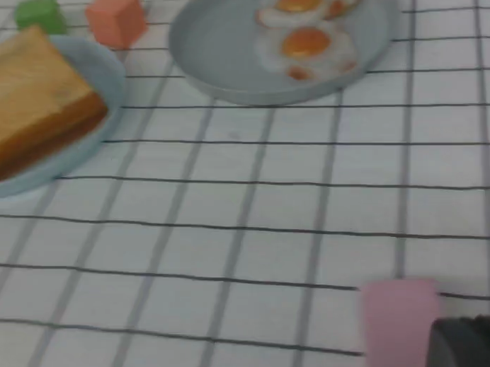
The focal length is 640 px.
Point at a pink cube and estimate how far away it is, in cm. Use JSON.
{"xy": [115, 17], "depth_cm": 55.1}
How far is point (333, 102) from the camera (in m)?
0.473
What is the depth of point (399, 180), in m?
0.407
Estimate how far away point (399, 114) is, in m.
0.449
